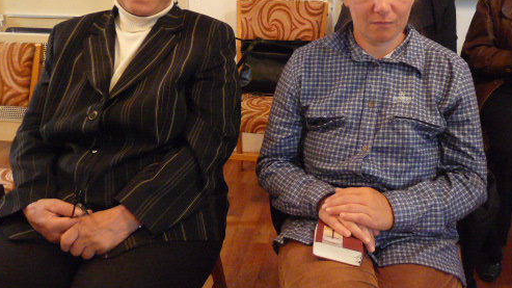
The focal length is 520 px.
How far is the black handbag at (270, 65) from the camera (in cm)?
232.4
